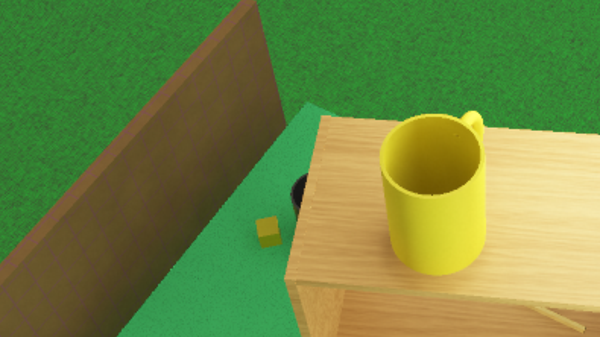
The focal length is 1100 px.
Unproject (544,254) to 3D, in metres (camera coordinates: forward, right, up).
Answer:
(0.892, 0.200, -0.070)

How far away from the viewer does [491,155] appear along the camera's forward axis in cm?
95.7

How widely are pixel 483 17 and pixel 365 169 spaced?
1.728m

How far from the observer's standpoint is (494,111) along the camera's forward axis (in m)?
2.444

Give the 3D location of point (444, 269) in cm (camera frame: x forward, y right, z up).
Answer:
(88.8, 11.6, -8.2)

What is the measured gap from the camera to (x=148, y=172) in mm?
1438

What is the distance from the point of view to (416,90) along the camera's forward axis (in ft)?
8.237

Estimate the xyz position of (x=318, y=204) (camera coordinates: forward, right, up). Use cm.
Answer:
(95.3, 1.6, -3.1)

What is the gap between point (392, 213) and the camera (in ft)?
2.808

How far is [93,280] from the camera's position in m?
1.434

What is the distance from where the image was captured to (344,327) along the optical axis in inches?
44.14

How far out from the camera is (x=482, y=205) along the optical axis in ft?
2.801

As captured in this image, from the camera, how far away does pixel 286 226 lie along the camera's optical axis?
1471 millimetres

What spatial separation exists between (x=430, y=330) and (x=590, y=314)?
0.526ft
